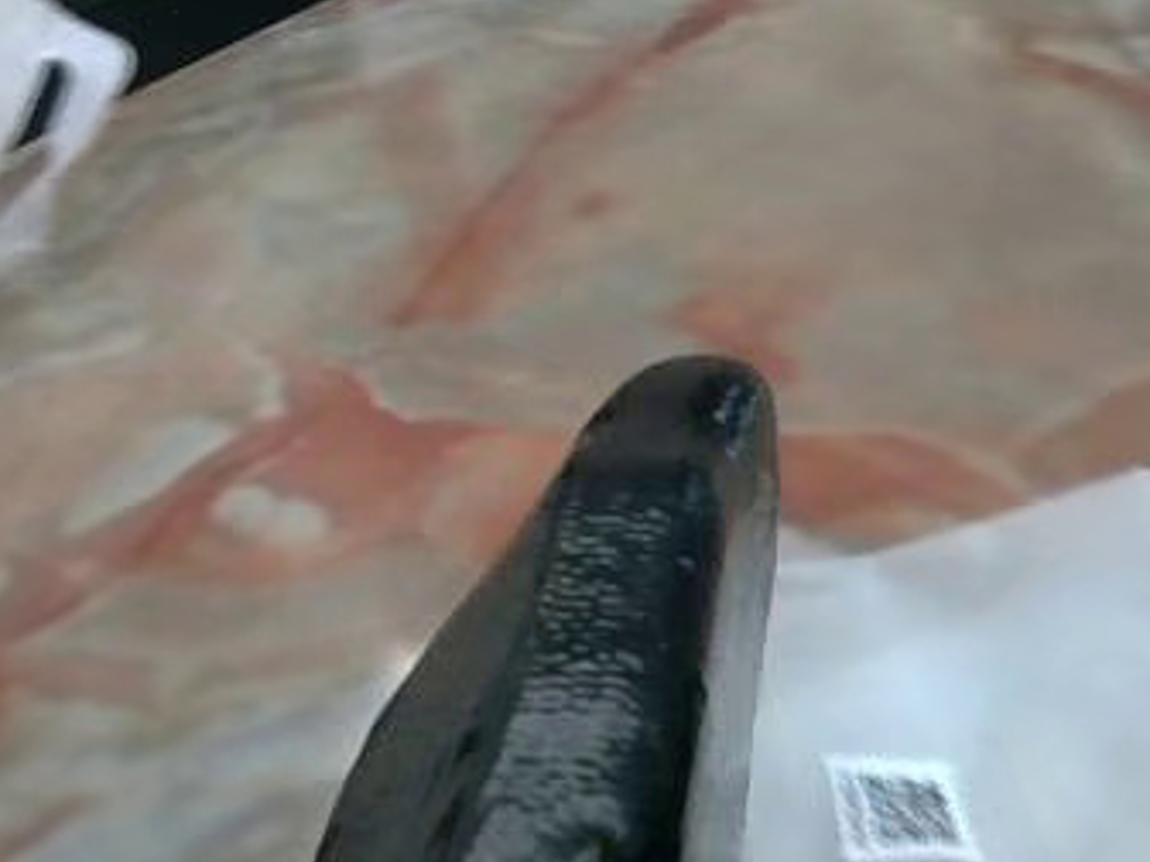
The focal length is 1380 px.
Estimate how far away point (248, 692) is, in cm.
20.0
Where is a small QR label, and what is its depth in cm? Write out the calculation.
Pixel: (898, 808)
Edges: (836, 810), (963, 810)
Apparent size = 963 − 836 = 127 px
Physical size ≈ 1.6 cm
Distance from the camera = focal length × physical size ÷ apparent size = 1380 × 1.6 ÷ 127 = 17.4 cm
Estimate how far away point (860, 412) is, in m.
0.25
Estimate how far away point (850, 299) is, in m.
0.28
